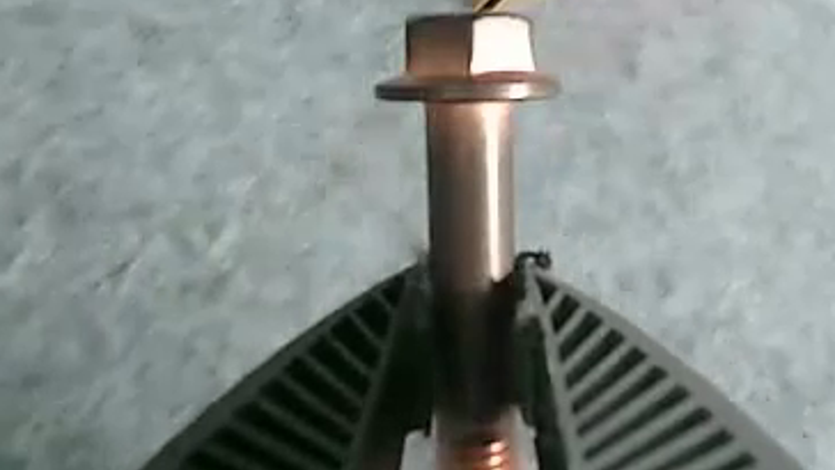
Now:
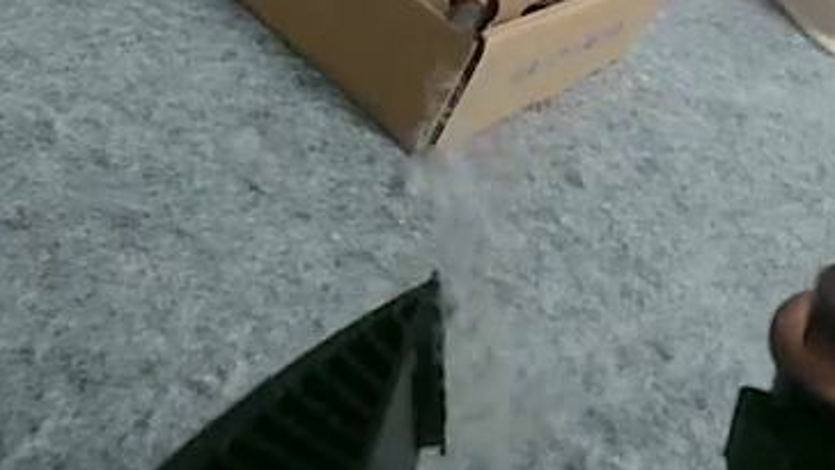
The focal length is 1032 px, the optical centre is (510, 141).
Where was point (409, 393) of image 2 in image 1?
on the gripper
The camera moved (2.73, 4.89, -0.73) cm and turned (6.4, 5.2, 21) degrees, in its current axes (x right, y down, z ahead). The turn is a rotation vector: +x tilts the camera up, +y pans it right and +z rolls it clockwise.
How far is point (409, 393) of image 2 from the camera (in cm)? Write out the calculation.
In image 1: it moves with the camera, so can't triangulate
Depth by eye ≈ 11.6 cm
